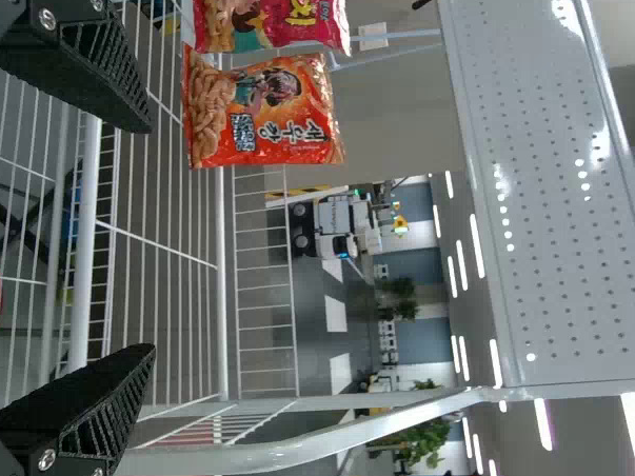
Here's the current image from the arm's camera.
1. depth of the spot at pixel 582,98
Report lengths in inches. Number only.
20.7
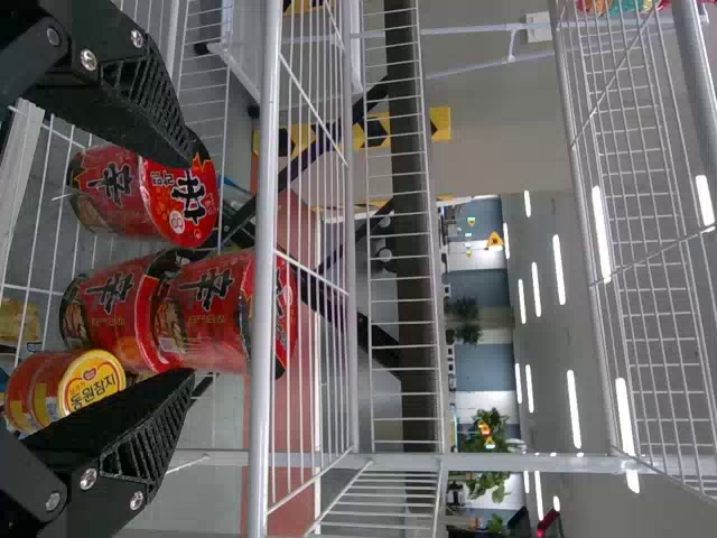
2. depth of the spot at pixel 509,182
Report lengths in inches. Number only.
83.1
